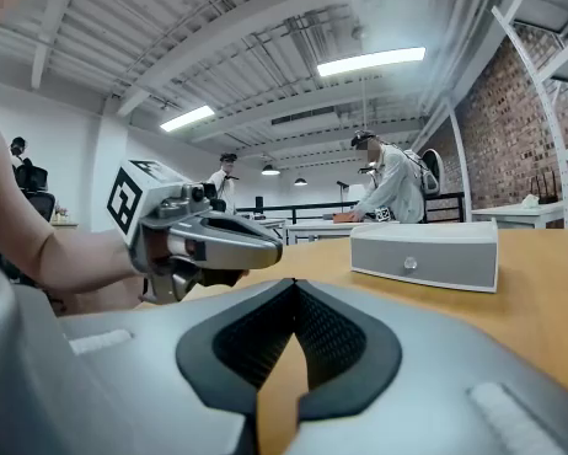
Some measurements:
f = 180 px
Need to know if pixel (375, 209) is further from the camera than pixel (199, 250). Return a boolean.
True
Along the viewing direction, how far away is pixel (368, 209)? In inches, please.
46.0
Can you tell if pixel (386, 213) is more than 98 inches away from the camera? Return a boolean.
False
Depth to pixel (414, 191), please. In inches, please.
41.8
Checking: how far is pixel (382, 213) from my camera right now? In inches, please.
44.8
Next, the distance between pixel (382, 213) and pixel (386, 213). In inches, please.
1.1
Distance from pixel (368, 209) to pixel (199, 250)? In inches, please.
47.3
